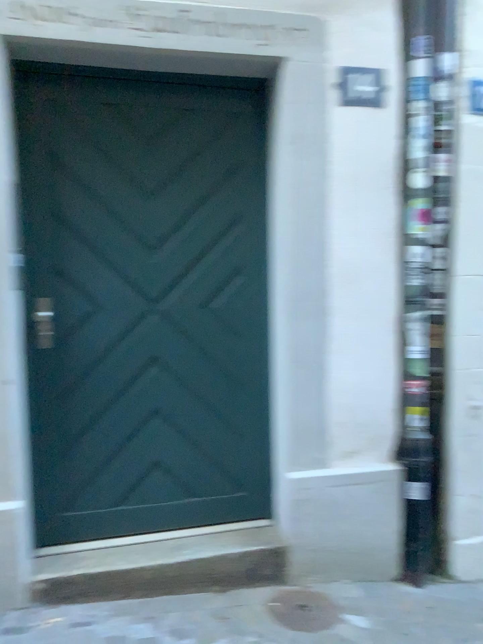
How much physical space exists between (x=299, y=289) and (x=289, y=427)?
63cm

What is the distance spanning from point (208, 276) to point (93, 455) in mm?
928

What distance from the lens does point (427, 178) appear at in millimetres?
2295

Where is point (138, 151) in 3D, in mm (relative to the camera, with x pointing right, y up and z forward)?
(-442, 710, 2324)

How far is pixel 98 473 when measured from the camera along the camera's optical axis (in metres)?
2.34

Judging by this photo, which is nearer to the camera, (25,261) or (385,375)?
(25,261)

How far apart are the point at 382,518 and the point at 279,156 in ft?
5.42

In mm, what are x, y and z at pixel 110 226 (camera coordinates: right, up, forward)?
(-558, 381, 2307)

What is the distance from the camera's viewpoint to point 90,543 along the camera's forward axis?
2230 mm

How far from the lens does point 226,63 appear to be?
219cm

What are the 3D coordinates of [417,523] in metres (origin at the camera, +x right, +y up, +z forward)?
(0.78, -0.92, 2.38)

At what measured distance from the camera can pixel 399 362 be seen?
238 cm

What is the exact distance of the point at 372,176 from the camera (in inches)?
92.0

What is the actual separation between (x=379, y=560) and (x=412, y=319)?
3.48 feet

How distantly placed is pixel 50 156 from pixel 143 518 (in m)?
1.62

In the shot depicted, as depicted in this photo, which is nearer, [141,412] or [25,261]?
[25,261]

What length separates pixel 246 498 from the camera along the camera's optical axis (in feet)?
8.14

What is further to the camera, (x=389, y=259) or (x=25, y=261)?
(x=389, y=259)

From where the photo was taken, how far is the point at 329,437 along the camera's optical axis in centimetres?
236

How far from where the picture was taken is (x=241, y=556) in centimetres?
229

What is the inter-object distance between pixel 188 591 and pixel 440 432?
127 cm
